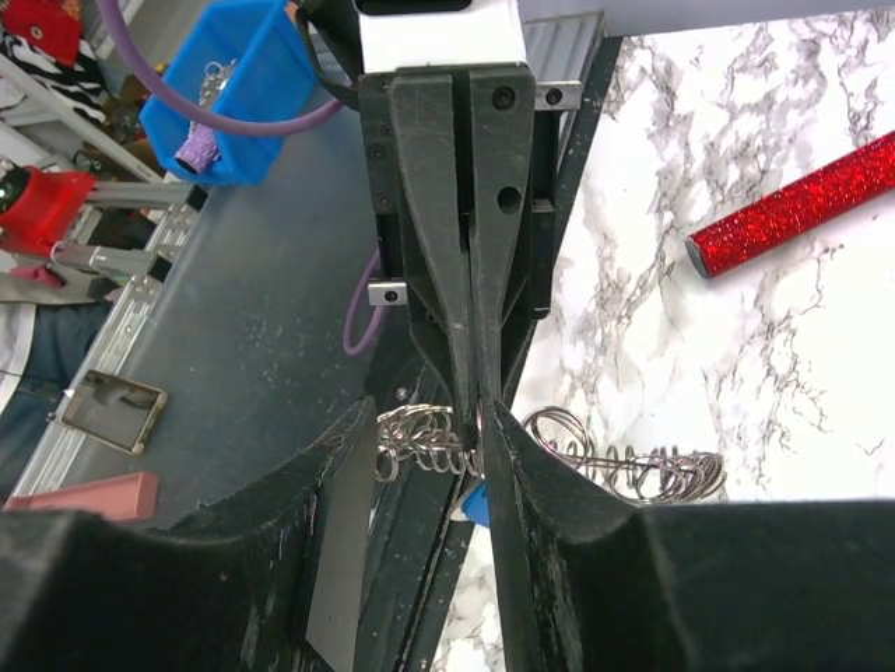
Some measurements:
Operator: Moving forward 0.1 meters along where it's aimed, does the hand stay short of the glittery red tube near (862, 175)?
Robot: Yes
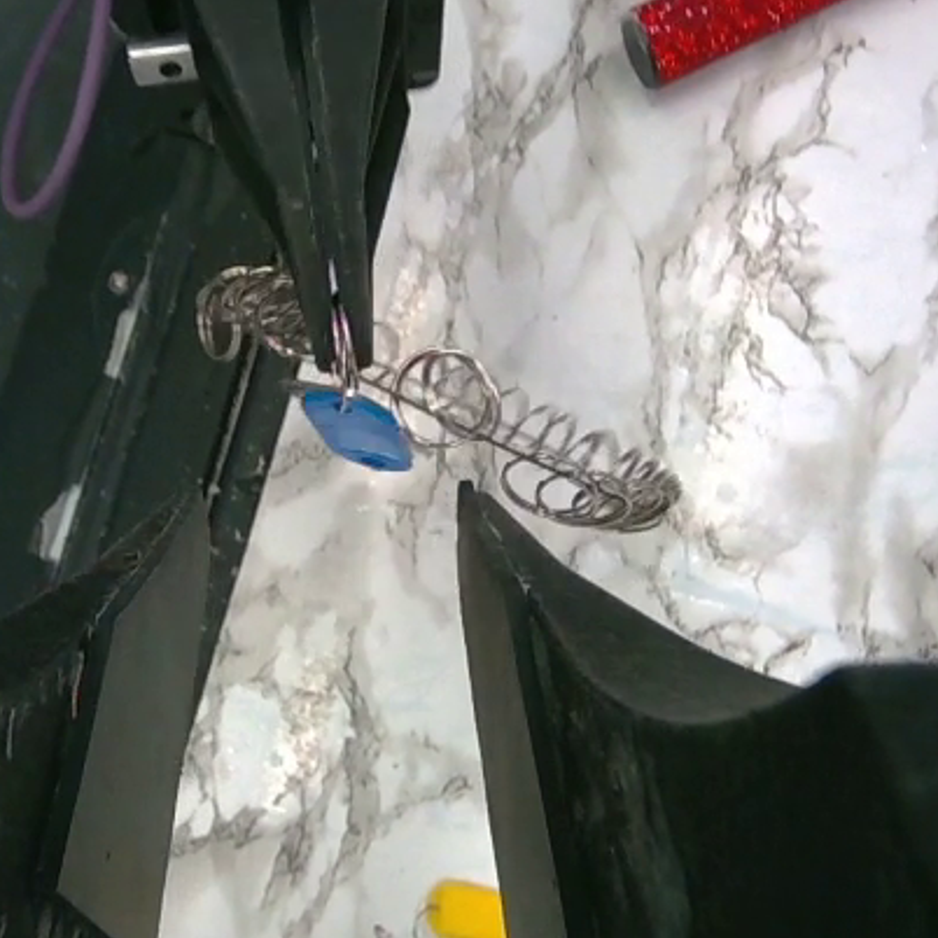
Operator: Moving forward 0.1 meters along where it's aimed, does the hand stay short of the blue tag near (358, 428)?
Robot: No
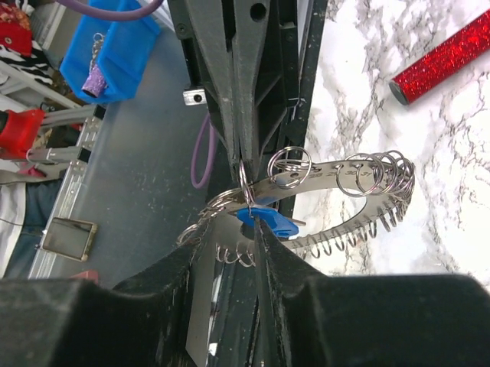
Operator: Moving forward 0.1 meters along where it's aimed, does the hand stay short of the glittery red tube near (470, 42)?
Robot: Yes
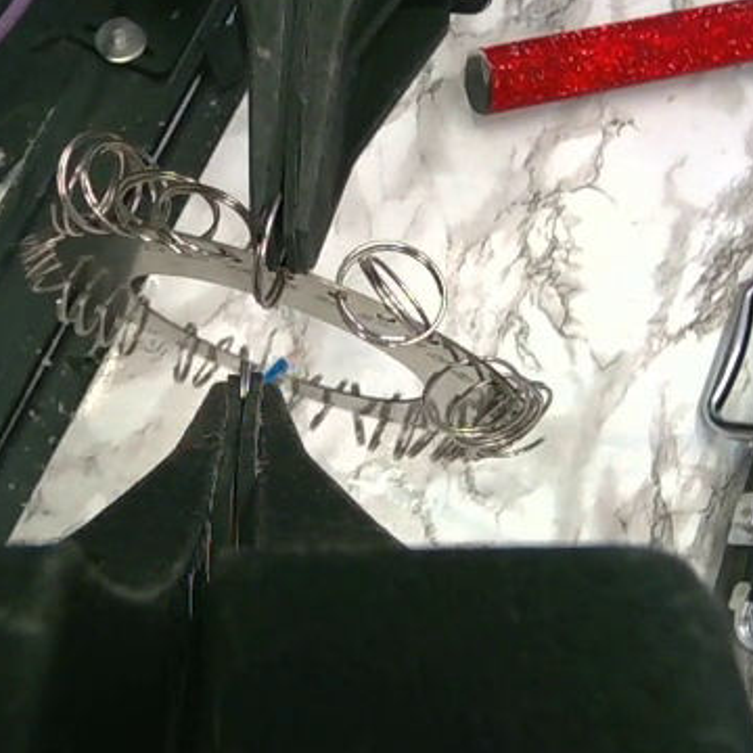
Operator: Moving forward 0.1 meters along where it's aimed, does the hand stay short of the glittery red tube near (576, 63)?
Robot: Yes
